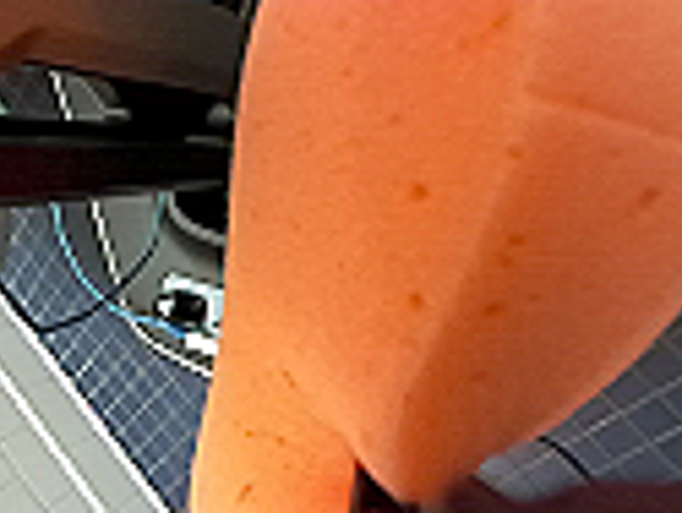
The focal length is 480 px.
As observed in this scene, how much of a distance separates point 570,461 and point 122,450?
0.889 m

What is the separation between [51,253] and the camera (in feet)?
3.179

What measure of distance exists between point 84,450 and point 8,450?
0.144 m

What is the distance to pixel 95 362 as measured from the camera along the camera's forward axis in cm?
99.6

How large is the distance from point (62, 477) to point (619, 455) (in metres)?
0.986

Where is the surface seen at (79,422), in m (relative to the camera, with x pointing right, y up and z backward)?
(-0.574, -0.365, -1.005)

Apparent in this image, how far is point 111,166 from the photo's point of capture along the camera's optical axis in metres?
0.169

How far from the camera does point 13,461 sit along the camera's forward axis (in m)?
0.870

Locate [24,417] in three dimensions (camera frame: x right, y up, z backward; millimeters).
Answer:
(-650, -331, -934)

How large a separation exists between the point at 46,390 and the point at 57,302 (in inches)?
7.68

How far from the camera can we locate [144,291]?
493mm

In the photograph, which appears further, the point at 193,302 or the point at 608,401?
the point at 608,401

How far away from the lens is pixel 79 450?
967 mm

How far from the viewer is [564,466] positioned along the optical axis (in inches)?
29.07

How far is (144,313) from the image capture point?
496 millimetres

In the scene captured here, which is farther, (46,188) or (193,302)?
(193,302)

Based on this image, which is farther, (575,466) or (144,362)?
(144,362)
